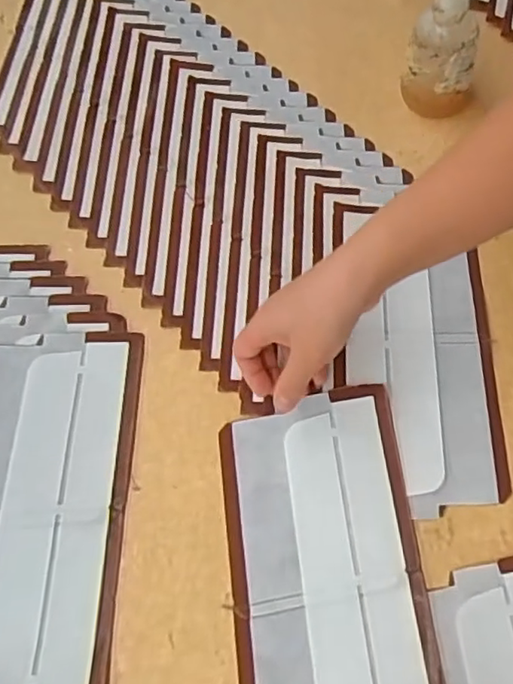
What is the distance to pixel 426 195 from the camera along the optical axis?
34.0cm

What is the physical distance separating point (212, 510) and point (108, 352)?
142 millimetres

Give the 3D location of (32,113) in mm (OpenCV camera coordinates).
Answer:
(-208, -219, 560)

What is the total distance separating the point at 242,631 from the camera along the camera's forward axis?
43.0 centimetres

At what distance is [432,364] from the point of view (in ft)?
1.51

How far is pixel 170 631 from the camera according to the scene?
436 millimetres

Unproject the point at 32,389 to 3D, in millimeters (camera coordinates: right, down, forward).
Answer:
(-160, 28, 477)

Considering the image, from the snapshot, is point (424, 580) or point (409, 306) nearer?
point (424, 580)

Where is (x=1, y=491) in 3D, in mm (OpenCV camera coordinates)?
(-168, 94, 458)

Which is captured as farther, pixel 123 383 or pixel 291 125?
pixel 291 125

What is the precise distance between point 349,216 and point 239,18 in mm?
261

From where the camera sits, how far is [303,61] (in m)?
0.56

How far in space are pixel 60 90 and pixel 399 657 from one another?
0.54 metres

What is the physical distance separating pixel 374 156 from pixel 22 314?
1.059 ft

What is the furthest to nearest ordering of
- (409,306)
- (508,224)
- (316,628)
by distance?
(409,306) > (316,628) > (508,224)

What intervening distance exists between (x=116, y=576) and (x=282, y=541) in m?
0.11

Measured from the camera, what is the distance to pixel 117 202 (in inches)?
20.69

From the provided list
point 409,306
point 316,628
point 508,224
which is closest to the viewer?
point 508,224

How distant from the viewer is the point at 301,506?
0.45 meters

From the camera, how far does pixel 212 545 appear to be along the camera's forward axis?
44.8cm

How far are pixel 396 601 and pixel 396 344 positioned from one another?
0.17 metres

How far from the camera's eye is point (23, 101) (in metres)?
0.56

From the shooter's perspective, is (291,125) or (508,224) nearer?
(508,224)
